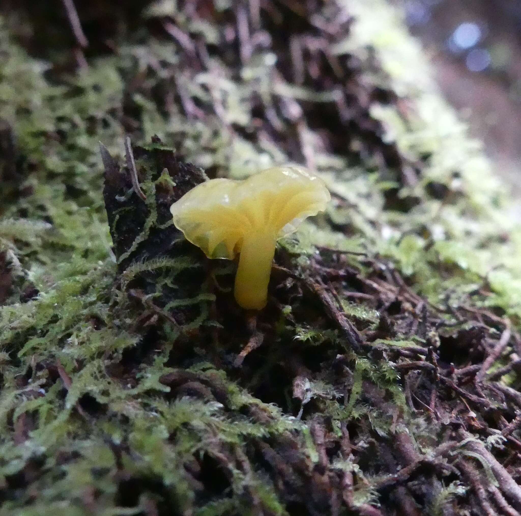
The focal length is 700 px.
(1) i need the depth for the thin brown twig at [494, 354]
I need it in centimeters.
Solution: The camera is 7.5 cm from the thin brown twig at [494, 354].
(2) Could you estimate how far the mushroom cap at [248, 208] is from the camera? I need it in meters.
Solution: 0.063 m or so.
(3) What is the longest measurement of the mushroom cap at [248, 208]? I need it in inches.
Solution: 0.6 in or so.
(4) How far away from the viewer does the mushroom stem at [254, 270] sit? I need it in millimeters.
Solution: I'd say 66 mm.
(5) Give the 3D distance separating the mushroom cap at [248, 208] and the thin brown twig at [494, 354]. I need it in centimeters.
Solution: I get 3.2 cm.
